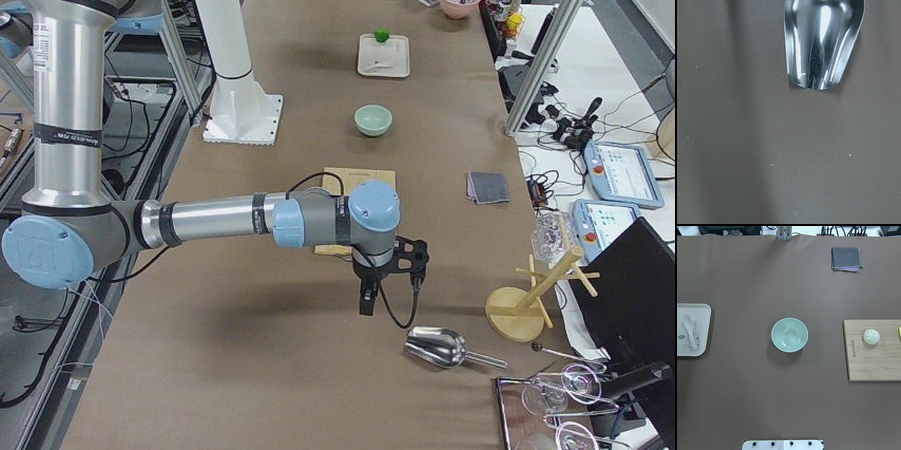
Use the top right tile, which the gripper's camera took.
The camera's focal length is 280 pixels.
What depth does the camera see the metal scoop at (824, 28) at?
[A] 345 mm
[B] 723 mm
A
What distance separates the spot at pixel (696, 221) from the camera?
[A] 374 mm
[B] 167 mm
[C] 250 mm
A
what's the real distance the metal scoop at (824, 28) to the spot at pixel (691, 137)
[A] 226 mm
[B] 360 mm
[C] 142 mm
A
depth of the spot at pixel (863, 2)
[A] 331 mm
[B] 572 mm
A
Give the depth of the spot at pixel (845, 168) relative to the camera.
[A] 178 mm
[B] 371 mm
B
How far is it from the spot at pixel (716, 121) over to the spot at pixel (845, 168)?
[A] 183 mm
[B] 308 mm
A
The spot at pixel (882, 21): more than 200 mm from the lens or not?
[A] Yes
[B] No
A
